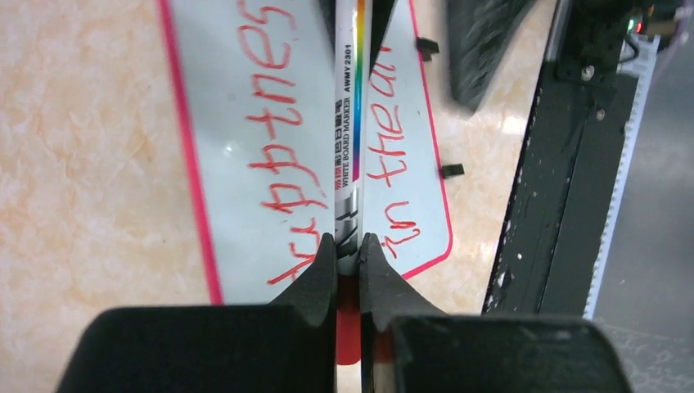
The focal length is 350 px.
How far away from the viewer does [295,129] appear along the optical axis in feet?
0.857

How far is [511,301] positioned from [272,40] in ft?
1.287

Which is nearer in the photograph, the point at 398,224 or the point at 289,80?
the point at 289,80

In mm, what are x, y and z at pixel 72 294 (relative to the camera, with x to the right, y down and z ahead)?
(-342, 119, 427)

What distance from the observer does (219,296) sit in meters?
0.206

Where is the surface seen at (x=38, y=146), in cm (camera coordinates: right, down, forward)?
(-38.2, -6.1, 42.5)

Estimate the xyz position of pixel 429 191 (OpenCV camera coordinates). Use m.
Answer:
(0.082, -0.005, 0.381)

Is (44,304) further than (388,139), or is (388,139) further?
(44,304)

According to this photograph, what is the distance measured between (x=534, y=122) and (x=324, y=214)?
309 mm

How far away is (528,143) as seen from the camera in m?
0.432

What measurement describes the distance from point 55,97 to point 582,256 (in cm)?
67.1

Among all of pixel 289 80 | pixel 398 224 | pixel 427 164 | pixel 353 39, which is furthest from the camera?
pixel 427 164

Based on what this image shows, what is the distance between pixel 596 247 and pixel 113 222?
0.591 metres

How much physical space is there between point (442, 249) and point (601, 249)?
8.34 inches

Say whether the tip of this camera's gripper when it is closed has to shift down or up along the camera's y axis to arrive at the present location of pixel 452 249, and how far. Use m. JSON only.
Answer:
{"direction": "down", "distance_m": 0.045}

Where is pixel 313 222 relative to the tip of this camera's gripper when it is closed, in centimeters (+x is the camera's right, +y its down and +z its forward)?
(-2.9, 0.0, 11.4)

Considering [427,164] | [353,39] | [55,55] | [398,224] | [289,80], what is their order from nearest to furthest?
[353,39] < [289,80] < [398,224] < [427,164] < [55,55]

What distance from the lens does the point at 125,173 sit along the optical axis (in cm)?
42.6

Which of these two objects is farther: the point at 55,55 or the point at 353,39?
the point at 55,55

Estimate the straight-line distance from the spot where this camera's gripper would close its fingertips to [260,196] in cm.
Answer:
10.6

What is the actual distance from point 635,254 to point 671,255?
45 mm

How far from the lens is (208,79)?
217 mm

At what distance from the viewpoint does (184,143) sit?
0.203 m

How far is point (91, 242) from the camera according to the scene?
427mm

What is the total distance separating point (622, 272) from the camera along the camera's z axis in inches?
16.95

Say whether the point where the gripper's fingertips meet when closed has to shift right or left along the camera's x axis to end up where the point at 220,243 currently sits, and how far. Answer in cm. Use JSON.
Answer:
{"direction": "left", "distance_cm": 7.9}

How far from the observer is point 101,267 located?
427 mm
